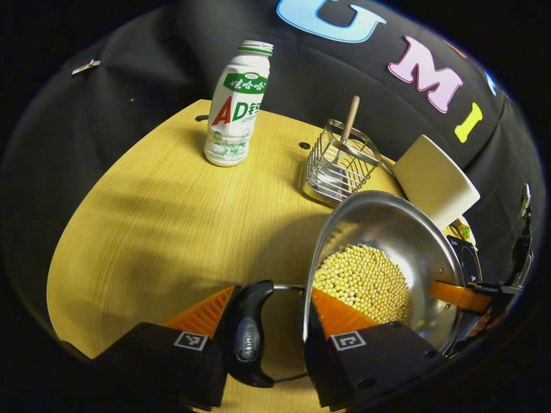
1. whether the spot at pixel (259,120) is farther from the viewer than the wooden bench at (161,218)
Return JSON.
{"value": true}
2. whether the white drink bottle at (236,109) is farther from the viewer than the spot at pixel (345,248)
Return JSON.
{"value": false}
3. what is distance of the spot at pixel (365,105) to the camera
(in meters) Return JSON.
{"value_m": 0.475}
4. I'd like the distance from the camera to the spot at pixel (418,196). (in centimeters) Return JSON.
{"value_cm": 33.8}
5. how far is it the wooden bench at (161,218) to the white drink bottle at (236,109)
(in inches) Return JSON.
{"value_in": 5.9}
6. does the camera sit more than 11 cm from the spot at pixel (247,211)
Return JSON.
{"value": true}
